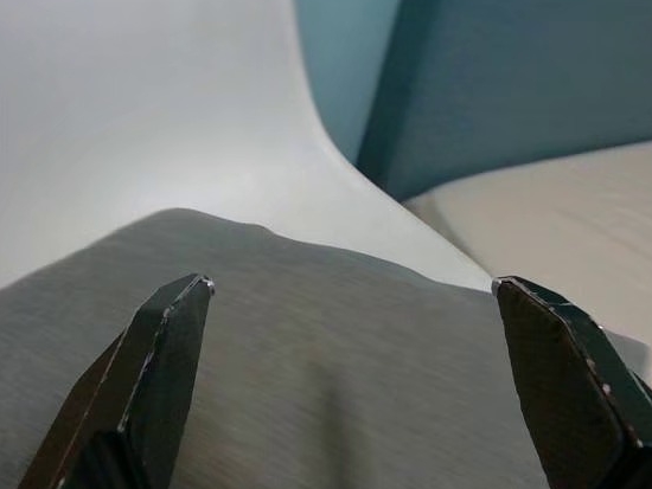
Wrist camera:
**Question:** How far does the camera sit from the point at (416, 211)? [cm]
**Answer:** Around 58.8 centimetres

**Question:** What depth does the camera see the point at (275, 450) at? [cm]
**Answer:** Around 20.4 centimetres

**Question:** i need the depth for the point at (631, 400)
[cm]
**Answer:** Around 7.1 centimetres

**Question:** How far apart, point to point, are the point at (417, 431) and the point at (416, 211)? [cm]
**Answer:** Around 40.0 centimetres

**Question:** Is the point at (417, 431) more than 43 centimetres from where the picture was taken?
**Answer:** No

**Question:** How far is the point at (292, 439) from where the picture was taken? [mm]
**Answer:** Around 208 millimetres

